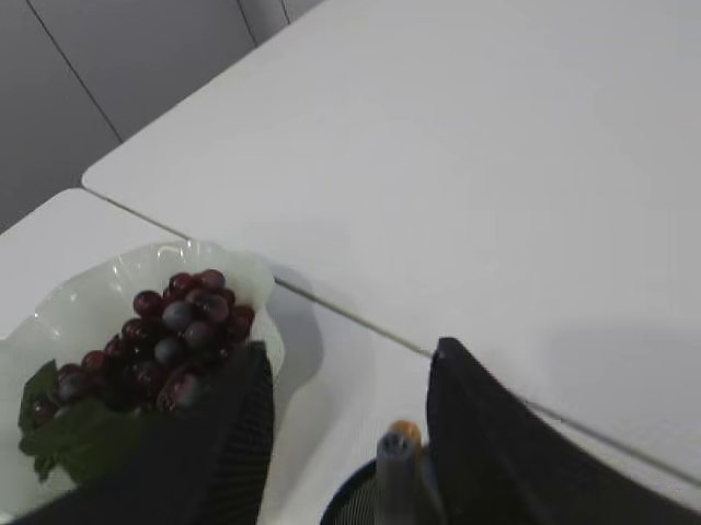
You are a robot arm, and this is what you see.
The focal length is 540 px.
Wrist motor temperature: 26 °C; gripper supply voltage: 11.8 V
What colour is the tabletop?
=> The tabletop is white.
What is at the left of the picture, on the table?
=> It is a pale dish with a wavy rim, holding a bunch of dark red grapes with green leaves.
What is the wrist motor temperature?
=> The wrist motor temperature is 26 °C.
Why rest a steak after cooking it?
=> Resting lets the juices settle back into the meat, so less runs out when it is cut.
What's the distance from my viewpoint to the grapes at pixel [163, 335]? No need to be exact.
=> 354 mm.
How far into the scene is point [219, 286], counting from the camera? No need to be exact.
=> 374 mm.
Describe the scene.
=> A pale, wavy-edged dish with dark red grapes and green leaves sits on a white surface with a seam running across it. Two dark gripper fingers reach in from the bottom, and a dark round object with something grey and orange is partly visible between them. Grey panels show in the top left corner.
Which of point [114, 43] or the plate at pixel [82, 301] is the shorter distance from the camera?
=> The plate at pixel [82, 301].
